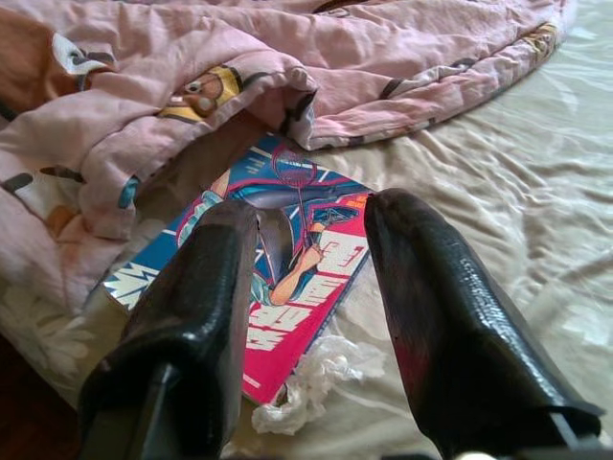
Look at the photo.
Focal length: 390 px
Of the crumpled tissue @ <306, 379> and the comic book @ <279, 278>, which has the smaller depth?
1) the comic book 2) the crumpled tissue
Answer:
2
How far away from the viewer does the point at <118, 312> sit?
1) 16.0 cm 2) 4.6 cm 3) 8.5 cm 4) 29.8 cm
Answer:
4
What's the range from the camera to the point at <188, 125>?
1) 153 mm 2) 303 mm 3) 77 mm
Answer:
2
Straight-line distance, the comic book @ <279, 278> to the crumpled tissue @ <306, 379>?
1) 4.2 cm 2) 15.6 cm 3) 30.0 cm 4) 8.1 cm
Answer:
4
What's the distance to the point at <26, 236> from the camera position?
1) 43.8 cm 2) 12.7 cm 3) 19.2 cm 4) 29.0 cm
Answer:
4
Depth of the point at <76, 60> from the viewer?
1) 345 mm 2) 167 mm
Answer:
1
